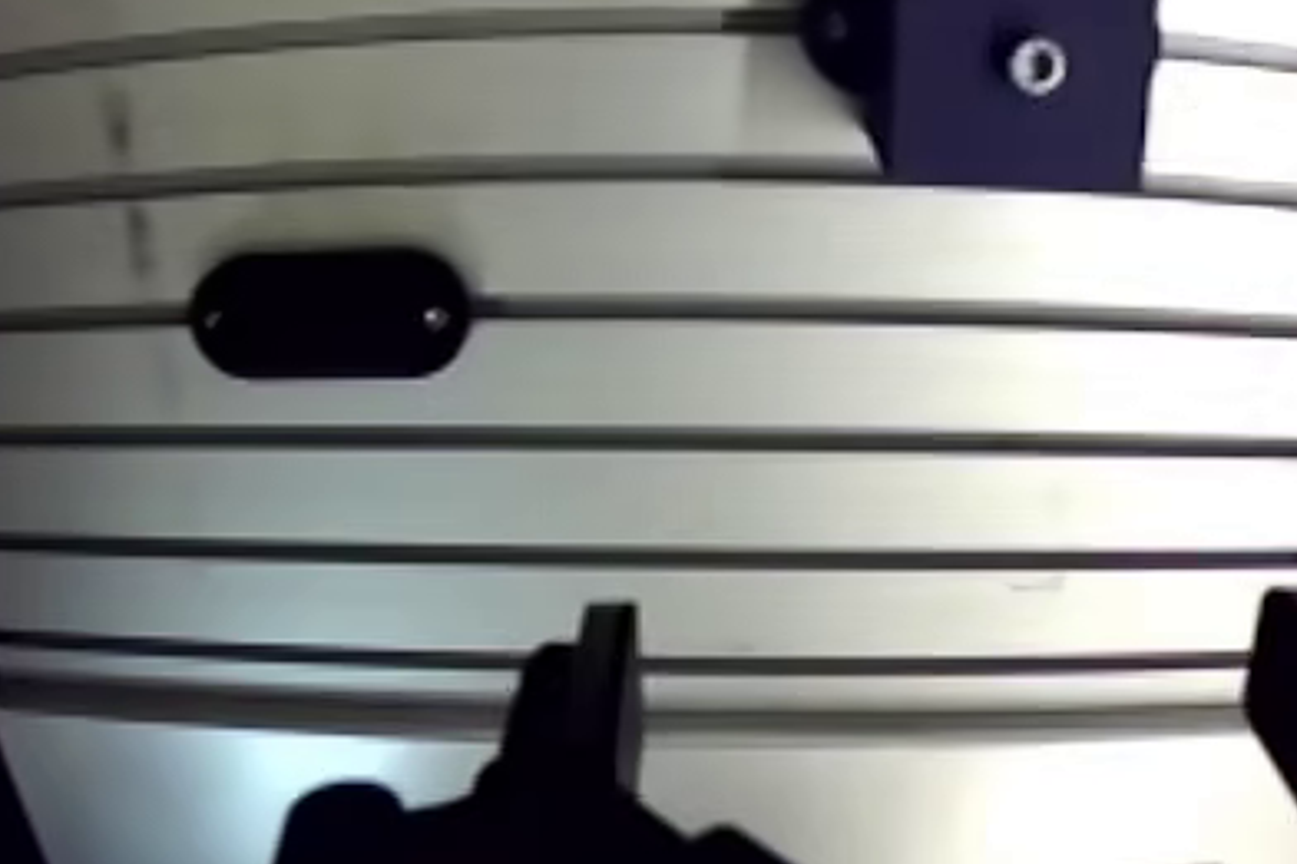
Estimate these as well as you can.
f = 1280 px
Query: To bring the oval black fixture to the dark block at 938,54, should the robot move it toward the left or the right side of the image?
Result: right
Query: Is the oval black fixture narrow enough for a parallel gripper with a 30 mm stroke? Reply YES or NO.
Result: NO
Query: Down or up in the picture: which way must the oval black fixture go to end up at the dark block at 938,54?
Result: up
